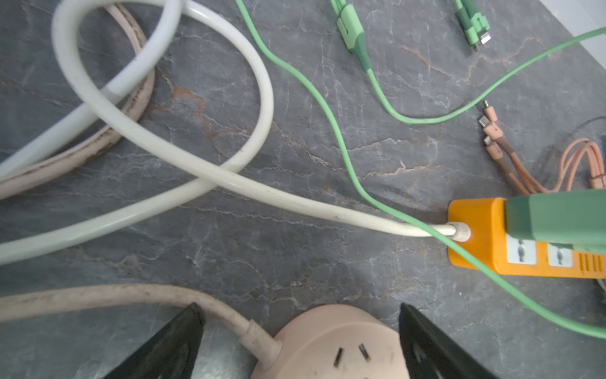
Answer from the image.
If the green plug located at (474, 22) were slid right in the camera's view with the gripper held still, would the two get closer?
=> no
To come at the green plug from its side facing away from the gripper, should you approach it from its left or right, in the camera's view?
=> right
